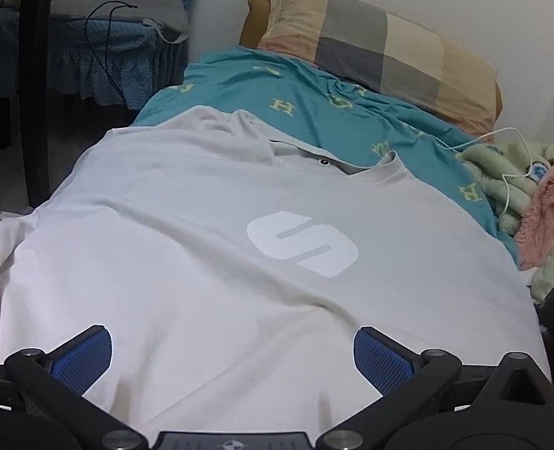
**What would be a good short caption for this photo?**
White garment spread on a bed

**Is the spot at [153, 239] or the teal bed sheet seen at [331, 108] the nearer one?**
The spot at [153, 239], it seems.

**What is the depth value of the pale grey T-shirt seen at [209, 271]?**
The depth is 0.276m.

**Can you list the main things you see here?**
A white garment with a logo, a teal sheet, a checked pillow, a white cable, some soft green and pink fabric items, and a gripper with blue pads.

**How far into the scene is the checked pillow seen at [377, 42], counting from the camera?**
Maybe 0.882m.

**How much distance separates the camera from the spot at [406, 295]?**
About 0.310m.

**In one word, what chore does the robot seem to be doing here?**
Folding

